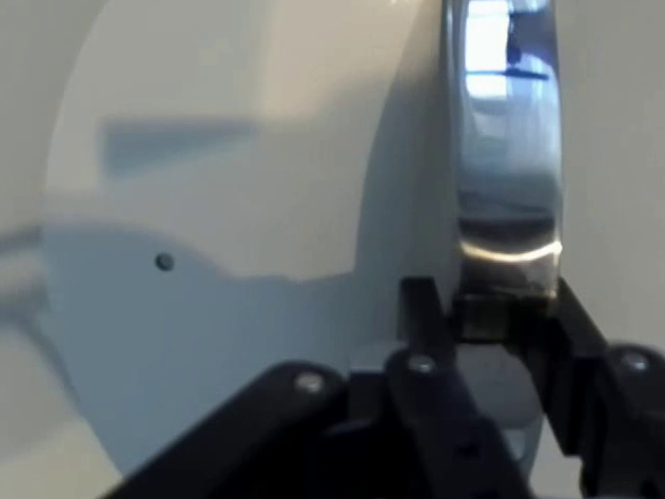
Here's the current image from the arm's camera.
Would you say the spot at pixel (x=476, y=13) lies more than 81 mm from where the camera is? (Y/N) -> Y
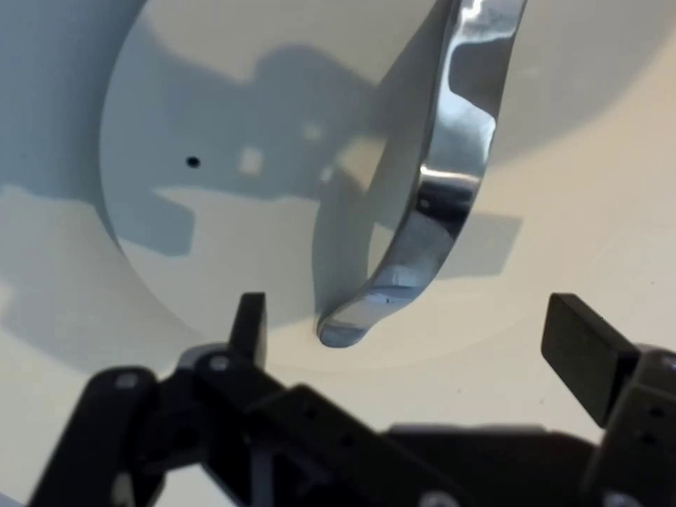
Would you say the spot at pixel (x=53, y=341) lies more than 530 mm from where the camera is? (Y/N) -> N
